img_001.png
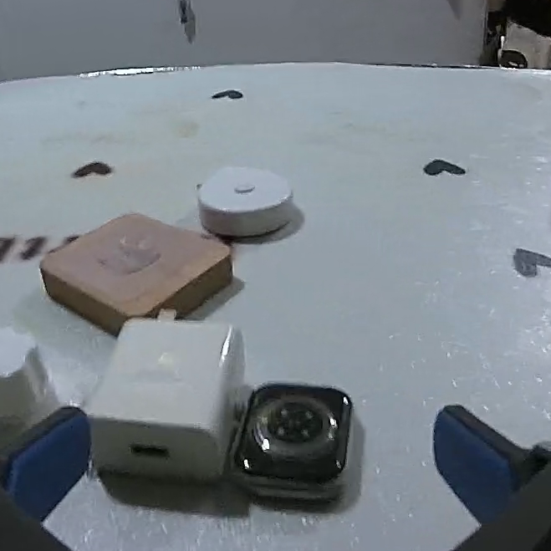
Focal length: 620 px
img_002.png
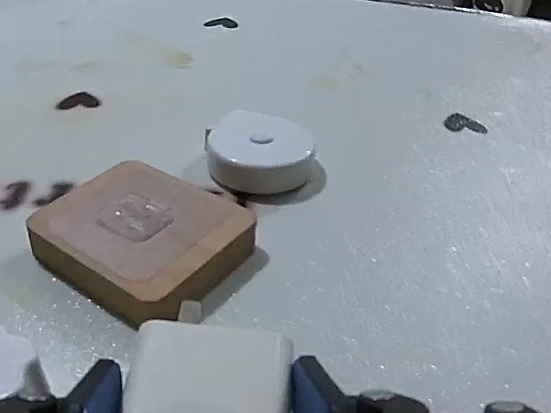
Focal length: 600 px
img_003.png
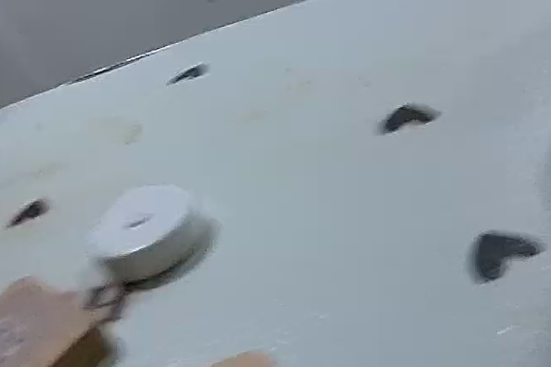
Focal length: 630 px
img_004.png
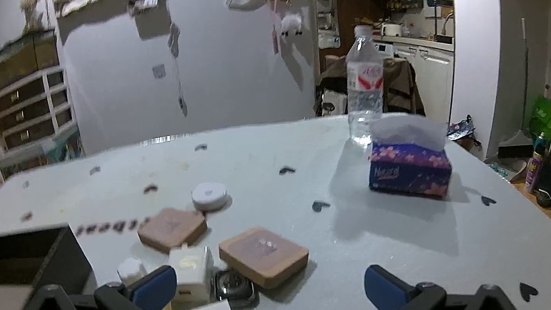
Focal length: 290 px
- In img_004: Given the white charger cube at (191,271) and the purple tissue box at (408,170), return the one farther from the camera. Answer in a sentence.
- Between the white charger cube at (191,271) and the purple tissue box at (408,170), the greater distance from the camera belongs to the purple tissue box.
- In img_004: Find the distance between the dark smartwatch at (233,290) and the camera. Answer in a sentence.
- In camera coordinates, the dark smartwatch at (233,290) has a depth of 250 millimeters.
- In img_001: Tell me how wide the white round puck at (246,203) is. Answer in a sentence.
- From the image, the width of the white round puck at (246,203) is estimated at 49 millimeters.
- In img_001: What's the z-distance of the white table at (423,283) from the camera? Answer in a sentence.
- The estimated depth of the white table at (423,283) from the camera is 274 millimeters.
